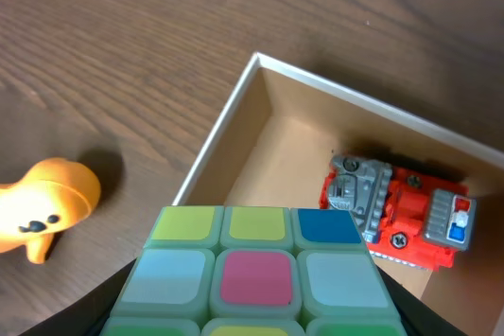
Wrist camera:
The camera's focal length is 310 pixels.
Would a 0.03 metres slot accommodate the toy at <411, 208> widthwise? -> No.
